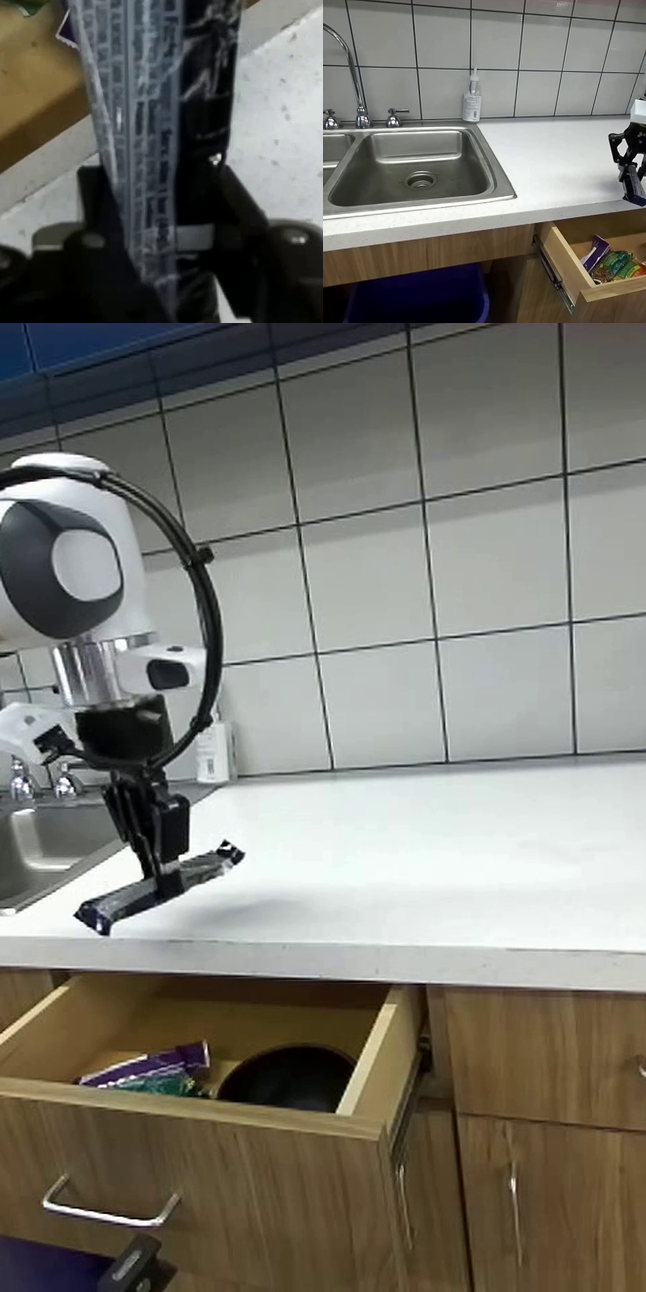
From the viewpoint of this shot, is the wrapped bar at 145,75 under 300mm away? Yes
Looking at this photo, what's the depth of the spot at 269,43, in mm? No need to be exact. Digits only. 218
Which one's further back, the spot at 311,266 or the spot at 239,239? spot at 239,239
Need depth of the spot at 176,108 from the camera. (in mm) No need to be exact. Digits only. 143
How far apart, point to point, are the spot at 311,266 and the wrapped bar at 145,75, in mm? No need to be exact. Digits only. 49
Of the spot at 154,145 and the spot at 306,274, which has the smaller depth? spot at 306,274
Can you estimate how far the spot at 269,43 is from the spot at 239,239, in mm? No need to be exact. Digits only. 94
